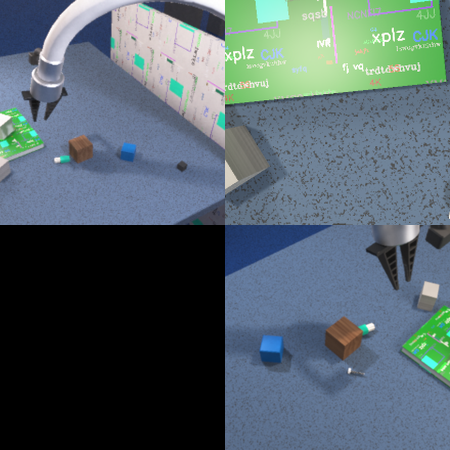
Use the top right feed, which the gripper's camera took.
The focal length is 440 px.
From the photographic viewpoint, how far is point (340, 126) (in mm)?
263

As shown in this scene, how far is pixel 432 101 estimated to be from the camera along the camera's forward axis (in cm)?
24.8

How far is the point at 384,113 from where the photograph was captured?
0.26 meters

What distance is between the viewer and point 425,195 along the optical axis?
0.829 feet

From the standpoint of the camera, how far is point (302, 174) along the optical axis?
271 mm

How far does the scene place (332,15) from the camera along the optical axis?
0.24m
